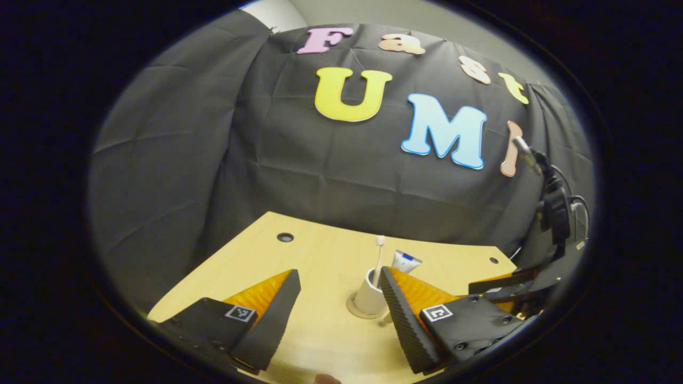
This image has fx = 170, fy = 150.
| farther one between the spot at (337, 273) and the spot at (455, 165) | The spot at (455, 165) |
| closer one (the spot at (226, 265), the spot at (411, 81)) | The spot at (226, 265) |
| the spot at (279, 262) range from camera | 42.5 centimeters |
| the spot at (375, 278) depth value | 28.6 centimeters |
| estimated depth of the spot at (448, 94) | 56.9 centimeters |
